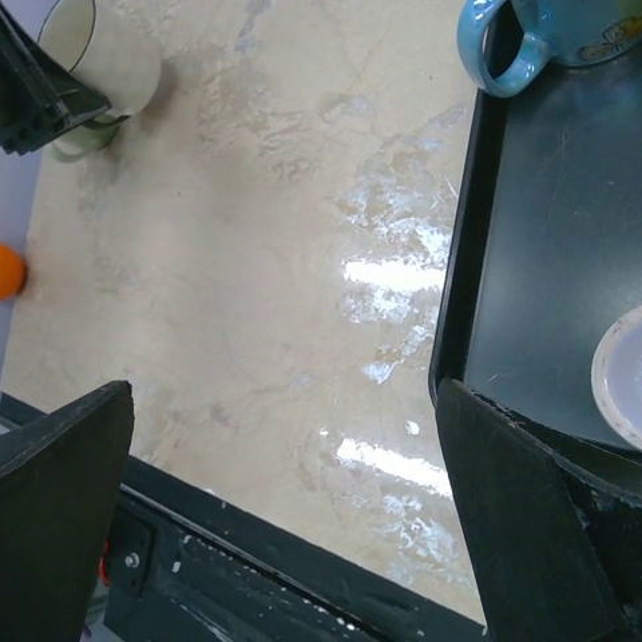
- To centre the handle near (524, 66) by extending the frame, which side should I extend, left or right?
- Right
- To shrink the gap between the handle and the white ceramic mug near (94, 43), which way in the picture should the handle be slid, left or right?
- Left
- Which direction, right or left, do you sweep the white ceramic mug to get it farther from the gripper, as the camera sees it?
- Left
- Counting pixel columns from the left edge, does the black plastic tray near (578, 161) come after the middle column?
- Yes
